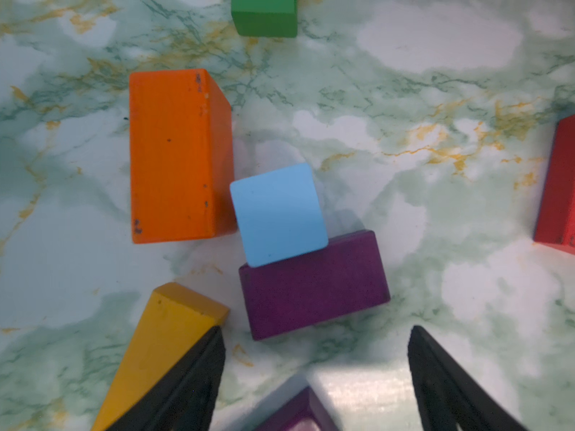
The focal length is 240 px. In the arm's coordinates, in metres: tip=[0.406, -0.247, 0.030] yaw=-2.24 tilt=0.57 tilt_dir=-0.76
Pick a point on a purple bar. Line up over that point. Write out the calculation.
Purple bar: pixel (313, 286)
Going straight down, the gripper lands at: (311, 332)
Error right in the picture ≈ 0.000 m
Error up in the picture ≈ 0.018 m
Picture right, in the arm's axes = (cos(yaw), sin(yaw)) = (cos(-2.24), sin(-2.24)) = (-0.620, -0.784)
Picture up, in the arm's axes = (-sin(yaw), cos(yaw)) = (0.784, -0.620)
Move = error right * picture right + error up * picture up = 0.000 * (-0.620, -0.784) + 0.018 * (0.784, -0.620) = (0.014, -0.011) m
New position = tip + move = (0.406, -0.247) + (0.014, -0.011) = (0.420, -0.258) m
Length of the move = sqrt(0.014^2 + (-0.011)^2) = 0.018 m
Lined up already (within 0.02 m)? 0.018 < 0.02, so yes
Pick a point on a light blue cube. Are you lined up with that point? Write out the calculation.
Light blue cube: pixel (278, 214)
Going straight down, the gripper lands at: (311, 332)
Error right in the picture ≈ -0.013 m
Error up in the picture ≈ 0.046 m
Picture right, in the arm's axes = (cos(yaw), sin(yaw)) = (cos(-2.24), sin(-2.24)) = (-0.620, -0.784)
Picture up, in the arm's axes = (-sin(yaw), cos(yaw)) = (0.784, -0.620)
Move = error right * picture right + error up * picture up = -0.013 * (-0.620, -0.784) + 0.046 * (0.784, -0.620) = (0.044, -0.018) m
New position = tip + move = (0.406, -0.247) + (0.044, -0.018) = (0.450, -0.265) m
Length of the move = sqrt(0.044^2 + (-0.018)^2) = 0.048 m
Lined up (within 0.02 m)? 0.048 >= 0.02, so no
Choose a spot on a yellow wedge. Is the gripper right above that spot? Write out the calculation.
Yellow wedge: pixel (164, 336)
Going straight down, the gripper lands at: (311, 332)
Error right in the picture ≈ -0.060 m
Error up in the picture ≈ 0.000 m
Picture right, in the arm's axes = (cos(yaw), sin(yaw)) = (cos(-2.24), sin(-2.24)) = (-0.620, -0.784)
Picture up, in the arm's axes = (-sin(yaw), cos(yaw)) = (0.784, -0.620)
Move = error right * picture right + error up * picture up = -0.060 * (-0.620, -0.784) + 0.000 * (0.784, -0.620) = (0.037, 0.047) m
New position = tip + move = (0.406, -0.247) + (0.037, 0.047) = (0.443, -0.200) m
Length of the move = sqrt(0.037^2 + 0.047^2) = 0.060 m
Lined up (within 0.02 m)? 0.060 >= 0.02, so no
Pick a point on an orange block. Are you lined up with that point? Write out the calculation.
Orange block: pixel (179, 156)
Going straight down, the gripper lands at: (311, 332)
Error right in the picture ≈ -0.049 m
Error up in the picture ≈ 0.066 m
Picture right, in the arm's axes = (cos(yaw), sin(yaw)) = (cos(-2.24), sin(-2.24)) = (-0.620, -0.784)
Picture up, in the arm's axes = (-sin(yaw), cos(yaw)) = (0.784, -0.620)
Move = error right * picture right + error up * picture up = -0.049 * (-0.620, -0.784) + 0.066 * (0.784, -0.620) = (0.082, -0.003) m
New position = tip + move = (0.406, -0.247) + (0.082, -0.003) = (0.488, -0.250) m
Length of the move = sqrt(0.082^2 + (-0.003)^2) = 0.082 m
Lined up (within 0.02 m)? 0.082 >= 0.02, so no
